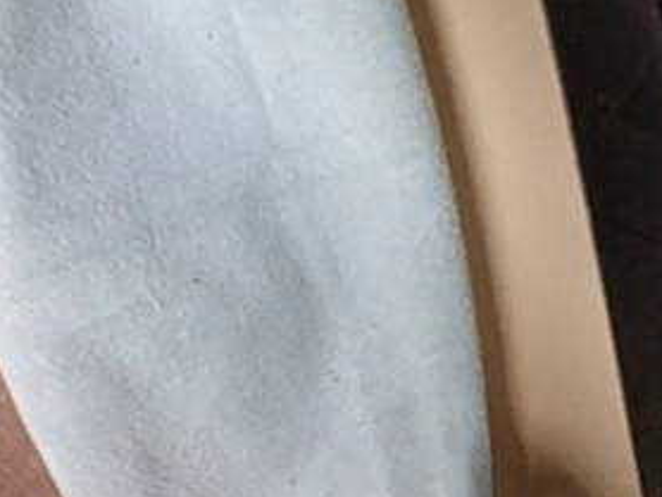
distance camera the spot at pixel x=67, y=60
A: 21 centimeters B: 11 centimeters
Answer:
B: 11 centimeters
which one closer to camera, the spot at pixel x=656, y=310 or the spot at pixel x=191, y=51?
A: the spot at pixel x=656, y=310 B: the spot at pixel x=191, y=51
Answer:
A: the spot at pixel x=656, y=310
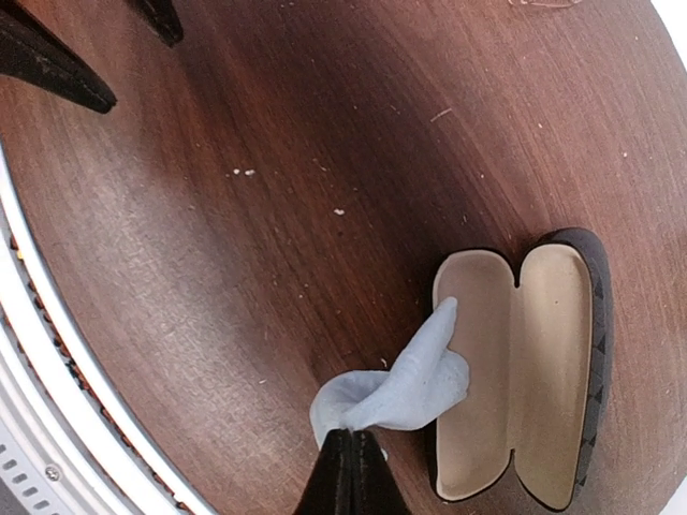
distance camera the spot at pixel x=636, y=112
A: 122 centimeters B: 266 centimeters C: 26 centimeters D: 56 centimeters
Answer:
C: 26 centimeters
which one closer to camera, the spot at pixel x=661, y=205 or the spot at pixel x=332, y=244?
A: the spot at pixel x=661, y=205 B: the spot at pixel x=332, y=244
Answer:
B: the spot at pixel x=332, y=244
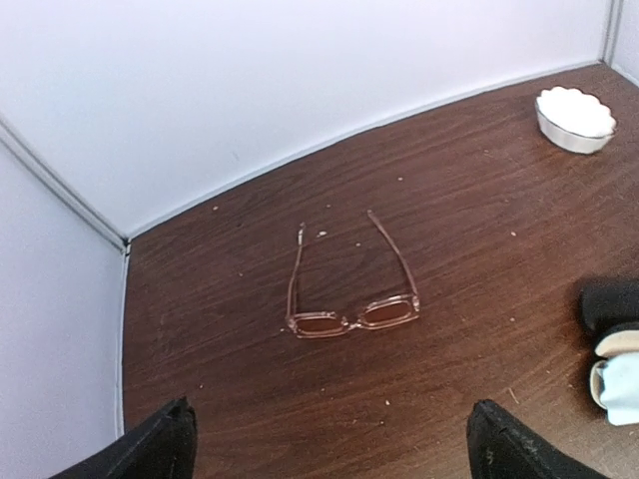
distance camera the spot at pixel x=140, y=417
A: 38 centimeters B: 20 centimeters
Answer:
A: 38 centimeters
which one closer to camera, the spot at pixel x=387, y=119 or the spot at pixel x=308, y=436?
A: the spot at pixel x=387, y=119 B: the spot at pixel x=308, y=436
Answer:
B: the spot at pixel x=308, y=436
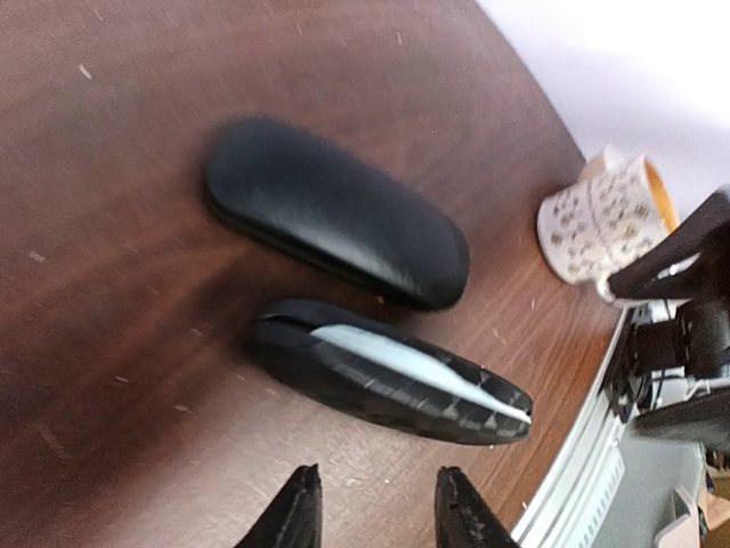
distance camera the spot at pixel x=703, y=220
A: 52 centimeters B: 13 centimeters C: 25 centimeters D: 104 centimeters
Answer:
B: 13 centimeters
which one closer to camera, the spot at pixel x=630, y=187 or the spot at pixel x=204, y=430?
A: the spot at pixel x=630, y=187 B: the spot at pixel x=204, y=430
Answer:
B: the spot at pixel x=204, y=430
